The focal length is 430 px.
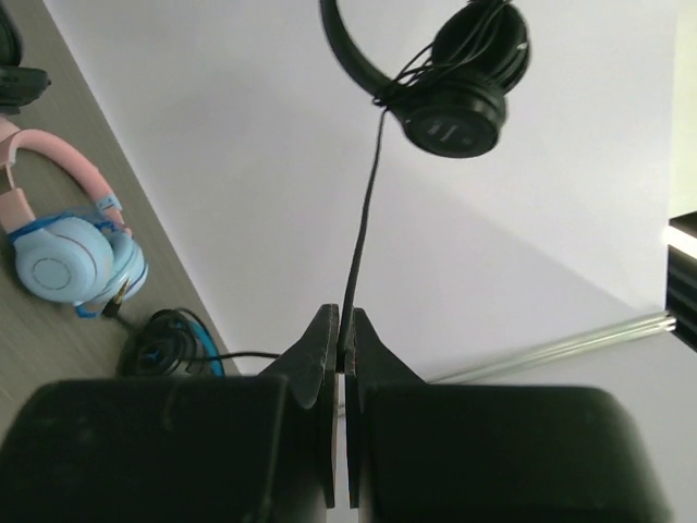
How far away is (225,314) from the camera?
2.809 ft

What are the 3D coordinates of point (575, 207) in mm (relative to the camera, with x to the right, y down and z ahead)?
(432, -102, 813)

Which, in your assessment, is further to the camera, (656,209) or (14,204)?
(656,209)

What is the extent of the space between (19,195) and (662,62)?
3.053ft

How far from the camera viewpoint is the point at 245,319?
0.866 metres

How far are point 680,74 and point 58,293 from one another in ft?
3.203

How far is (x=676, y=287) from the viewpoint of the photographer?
6.734 ft

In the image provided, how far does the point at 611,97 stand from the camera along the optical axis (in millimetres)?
728

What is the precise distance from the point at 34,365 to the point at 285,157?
47.1 centimetres

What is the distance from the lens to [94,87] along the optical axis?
25.65 inches

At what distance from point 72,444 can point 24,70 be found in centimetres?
51.2

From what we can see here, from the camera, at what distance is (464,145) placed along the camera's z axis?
0.312 metres

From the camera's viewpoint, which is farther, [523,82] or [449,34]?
[523,82]

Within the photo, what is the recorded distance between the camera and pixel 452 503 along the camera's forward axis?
0.096 ft

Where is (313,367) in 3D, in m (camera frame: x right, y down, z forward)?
(-0.007, 0.022, 0.086)

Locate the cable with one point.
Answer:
(365, 208)

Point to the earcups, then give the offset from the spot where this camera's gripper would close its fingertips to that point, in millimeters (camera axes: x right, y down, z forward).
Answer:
[457,98], offset (74, -125, 131)

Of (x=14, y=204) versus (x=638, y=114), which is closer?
(x=14, y=204)

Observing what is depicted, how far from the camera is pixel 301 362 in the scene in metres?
0.089
